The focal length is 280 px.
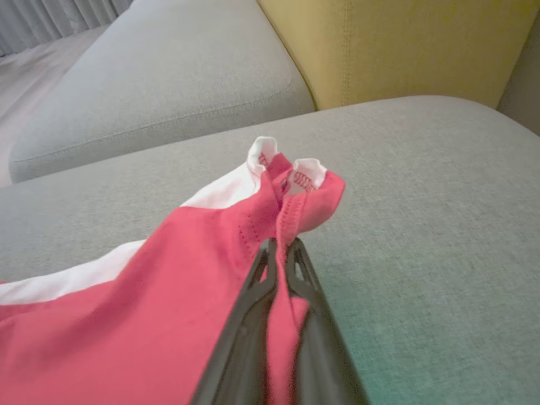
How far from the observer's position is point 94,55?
73.9 centimetres

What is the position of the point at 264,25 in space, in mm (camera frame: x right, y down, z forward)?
(-14, -422, 694)

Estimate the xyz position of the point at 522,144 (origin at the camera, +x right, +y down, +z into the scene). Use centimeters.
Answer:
(22.8, -5.3, 24.2)

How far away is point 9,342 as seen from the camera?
0.418ft

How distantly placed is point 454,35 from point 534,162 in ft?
0.774

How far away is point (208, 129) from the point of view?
1.608 feet

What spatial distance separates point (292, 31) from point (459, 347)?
579 millimetres

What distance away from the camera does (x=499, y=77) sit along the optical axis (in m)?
0.419

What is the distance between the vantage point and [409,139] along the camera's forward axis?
0.860 feet

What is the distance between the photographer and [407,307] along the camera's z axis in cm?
15.0

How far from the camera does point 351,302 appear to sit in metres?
0.156

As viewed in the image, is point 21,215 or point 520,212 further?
point 21,215

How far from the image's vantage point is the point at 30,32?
114.94 inches

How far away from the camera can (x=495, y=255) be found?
0.165m

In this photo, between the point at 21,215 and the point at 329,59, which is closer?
the point at 21,215

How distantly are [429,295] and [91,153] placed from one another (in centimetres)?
52.5

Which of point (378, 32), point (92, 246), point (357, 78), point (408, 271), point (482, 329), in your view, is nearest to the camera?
point (482, 329)

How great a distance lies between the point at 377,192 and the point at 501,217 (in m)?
0.084

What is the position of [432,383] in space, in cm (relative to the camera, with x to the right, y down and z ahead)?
(7.9, 8.7, 12.3)

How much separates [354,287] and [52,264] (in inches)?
8.74

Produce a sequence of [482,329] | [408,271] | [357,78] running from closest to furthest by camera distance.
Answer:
[482,329] < [408,271] < [357,78]

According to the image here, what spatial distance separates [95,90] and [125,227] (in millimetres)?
444

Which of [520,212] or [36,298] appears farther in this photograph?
[520,212]
